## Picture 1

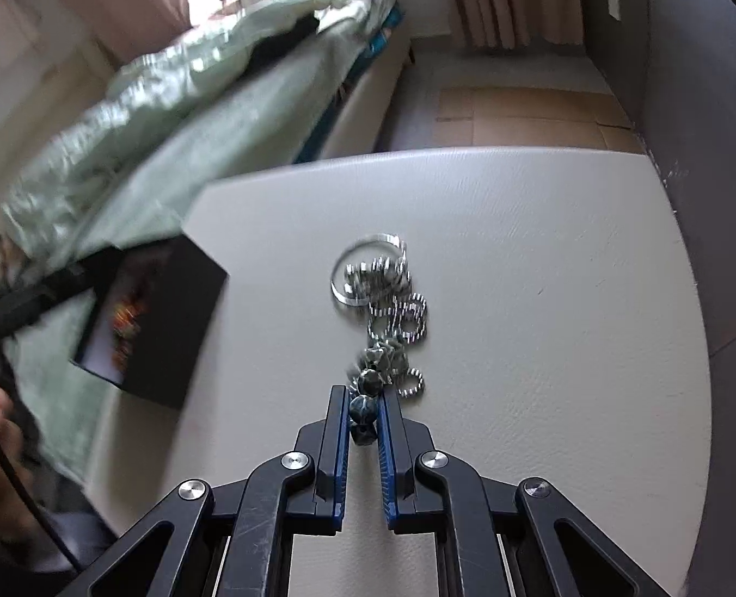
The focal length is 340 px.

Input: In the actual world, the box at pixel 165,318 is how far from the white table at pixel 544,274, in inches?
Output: around 9.5 inches
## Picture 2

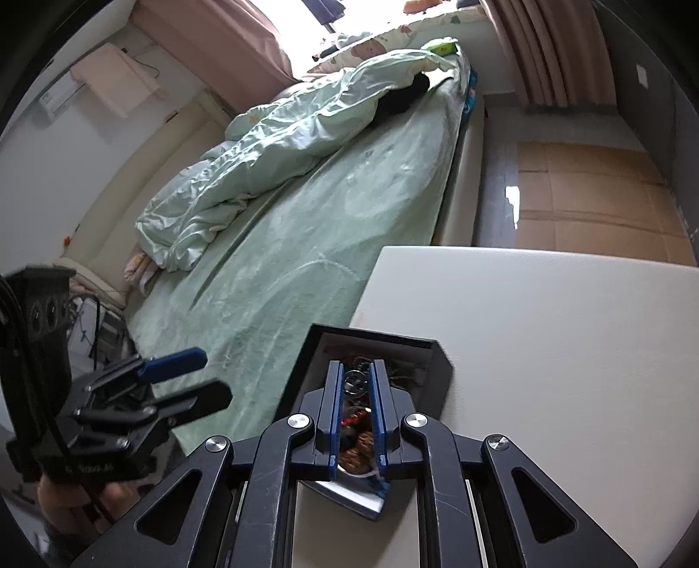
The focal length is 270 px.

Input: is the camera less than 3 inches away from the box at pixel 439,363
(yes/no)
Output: no
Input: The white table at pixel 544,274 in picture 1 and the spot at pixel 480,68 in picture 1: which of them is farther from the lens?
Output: the spot at pixel 480,68 in picture 1
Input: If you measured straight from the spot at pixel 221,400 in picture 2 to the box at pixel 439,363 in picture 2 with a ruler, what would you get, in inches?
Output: around 5.1 inches
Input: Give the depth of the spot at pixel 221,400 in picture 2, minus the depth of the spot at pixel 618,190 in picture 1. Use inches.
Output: -1.6 inches
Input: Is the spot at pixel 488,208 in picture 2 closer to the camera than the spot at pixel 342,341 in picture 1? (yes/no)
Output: no
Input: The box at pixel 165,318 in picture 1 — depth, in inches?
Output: around 7.9 inches
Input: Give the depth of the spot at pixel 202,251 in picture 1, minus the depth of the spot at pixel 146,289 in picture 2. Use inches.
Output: -30.4 inches
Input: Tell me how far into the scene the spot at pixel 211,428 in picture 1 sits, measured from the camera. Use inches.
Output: around 7.4 inches
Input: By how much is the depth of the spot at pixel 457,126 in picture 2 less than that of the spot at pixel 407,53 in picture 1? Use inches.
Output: 22.8 inches
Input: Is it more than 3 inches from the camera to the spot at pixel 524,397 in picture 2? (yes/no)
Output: yes
